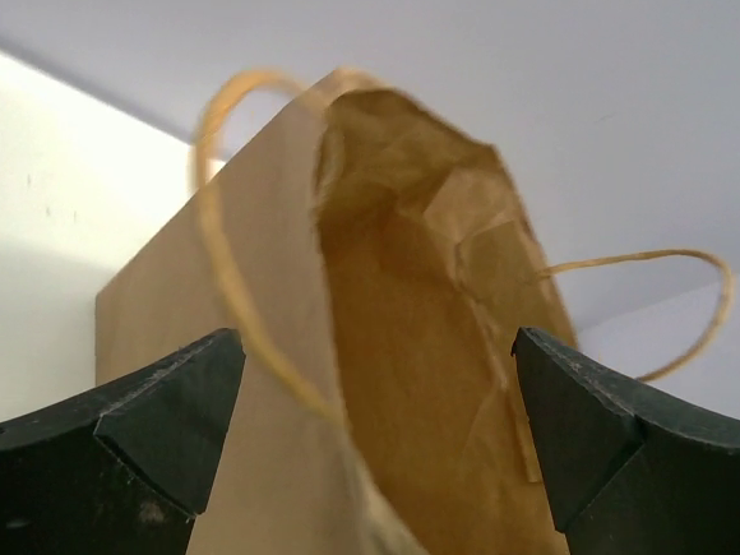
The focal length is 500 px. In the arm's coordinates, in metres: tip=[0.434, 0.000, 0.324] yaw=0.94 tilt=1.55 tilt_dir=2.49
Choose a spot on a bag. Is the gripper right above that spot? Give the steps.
Bag: pixel (387, 254)
Going straight down, the gripper lands at: (62, 512)
Error right in the image ≈ 0.094 m
Error up in the image ≈ 0.146 m
Image right, in the arm's axes = (cos(yaw), sin(yaw)) = (cos(0.94), sin(0.94)) = (0.590, 0.808)
Image up, in the arm's axes = (-sin(yaw), cos(yaw)) = (-0.808, 0.590)
Move = error right × image right + error up × image up = 0.094 × (0.590, 0.808) + 0.146 × (-0.808, 0.590) = (-0.063, 0.162) m
Target = tip + move = (0.434, 0.000) + (-0.063, 0.162) = (0.371, 0.162) m
Distance to move = √((-0.063)² + 0.162²) = 0.174 m
Lined up (within 0.02 m)? 0.174 ≥ 0.02, so no
